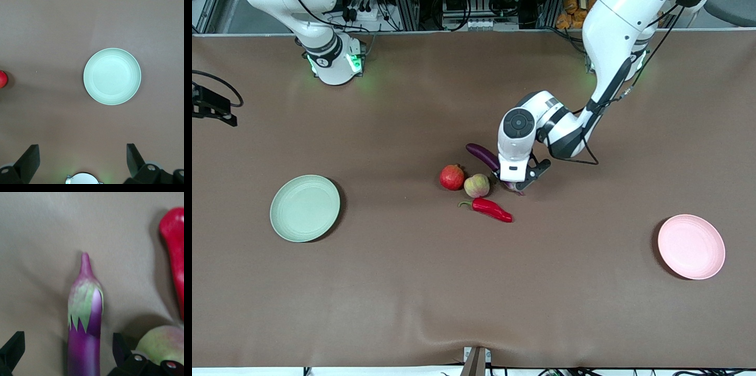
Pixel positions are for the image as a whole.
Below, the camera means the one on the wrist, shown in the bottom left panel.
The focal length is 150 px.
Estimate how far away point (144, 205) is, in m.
0.152
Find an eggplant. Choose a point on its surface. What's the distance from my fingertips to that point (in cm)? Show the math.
Where the fingertips would meet: at (69, 341), depth: about 16.4 cm
Eggplant: at (85, 337), depth: about 14.5 cm
Ahead = object depth - fingertip depth = 14.5 - 16.4 = -1.9 cm
Right of the fingertips: about 1.7 cm
Down from the fingertips: about -1.2 cm
Distance = sqrt(ahead^2 + right^2 + down^2) = sqrt((-1.9)^2 + 1.7^2 + (-1.2)^2) = 2.8 cm
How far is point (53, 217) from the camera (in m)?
0.162
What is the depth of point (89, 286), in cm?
14.0
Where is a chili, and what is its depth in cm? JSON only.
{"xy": [183, 279], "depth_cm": 14.6}
